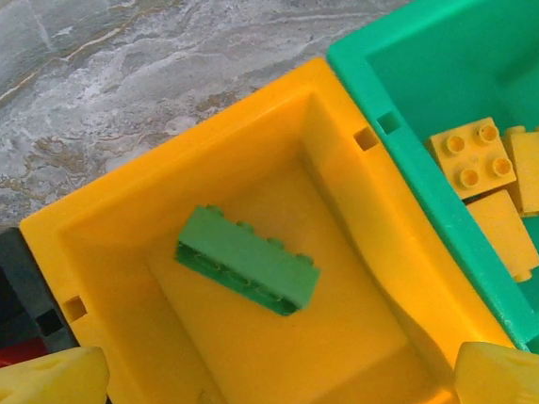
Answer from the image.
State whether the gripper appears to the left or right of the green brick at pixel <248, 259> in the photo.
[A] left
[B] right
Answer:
[B] right
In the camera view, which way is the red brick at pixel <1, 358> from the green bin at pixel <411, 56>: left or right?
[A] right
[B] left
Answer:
[B] left
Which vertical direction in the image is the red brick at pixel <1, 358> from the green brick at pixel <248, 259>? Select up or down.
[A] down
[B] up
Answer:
[A] down
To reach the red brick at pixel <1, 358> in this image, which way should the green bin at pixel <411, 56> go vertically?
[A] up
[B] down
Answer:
[B] down
